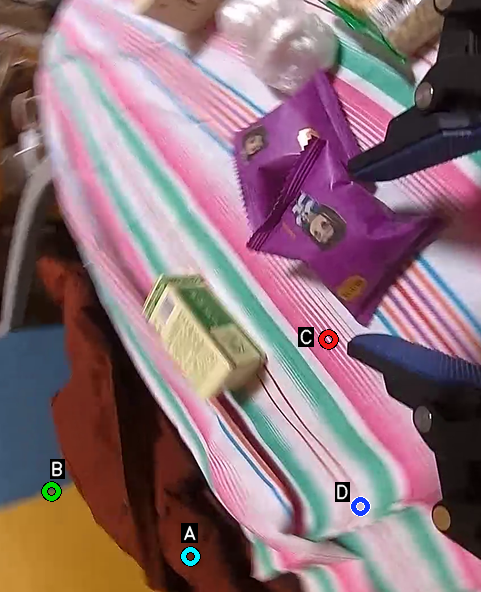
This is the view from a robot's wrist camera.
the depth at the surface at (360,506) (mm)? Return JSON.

{"result_mm": 149}

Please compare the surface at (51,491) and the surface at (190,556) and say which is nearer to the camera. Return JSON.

{"result": "surface at (190,556)"}

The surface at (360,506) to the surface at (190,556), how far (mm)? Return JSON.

{"result_mm": 228}

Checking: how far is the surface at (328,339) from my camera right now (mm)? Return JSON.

{"result_mm": 165}

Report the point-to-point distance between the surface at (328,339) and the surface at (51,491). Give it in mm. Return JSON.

{"result_mm": 690}

